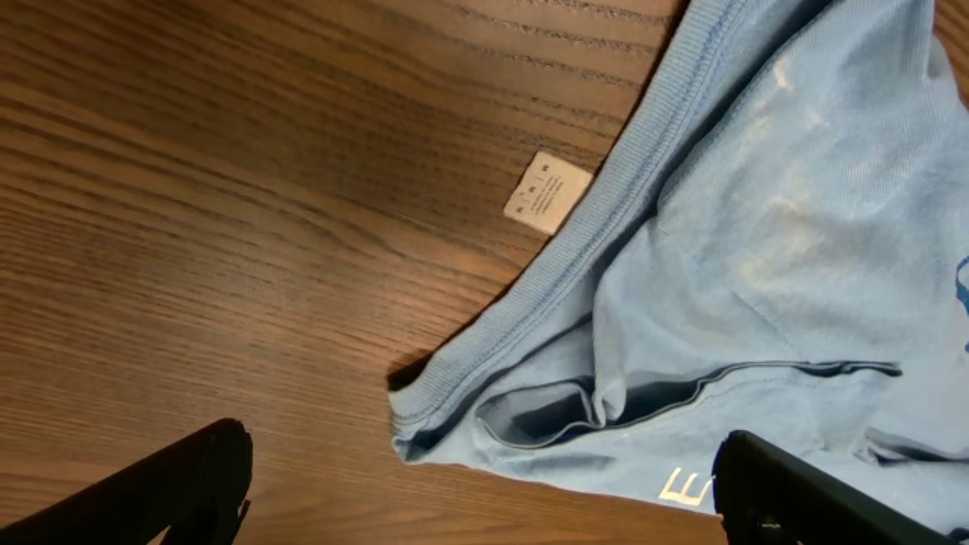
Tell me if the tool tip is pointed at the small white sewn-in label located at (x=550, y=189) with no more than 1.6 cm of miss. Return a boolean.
false

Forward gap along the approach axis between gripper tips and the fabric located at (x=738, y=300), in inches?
about 4.2 in

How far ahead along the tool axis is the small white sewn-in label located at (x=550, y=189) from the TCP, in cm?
about 10.0 cm

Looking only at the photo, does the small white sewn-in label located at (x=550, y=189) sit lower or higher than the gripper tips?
higher

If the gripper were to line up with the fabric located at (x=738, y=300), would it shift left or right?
right

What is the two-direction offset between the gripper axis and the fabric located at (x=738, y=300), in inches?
4.1 in to the right / 1.0 in down

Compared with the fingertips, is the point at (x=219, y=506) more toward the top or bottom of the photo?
bottom

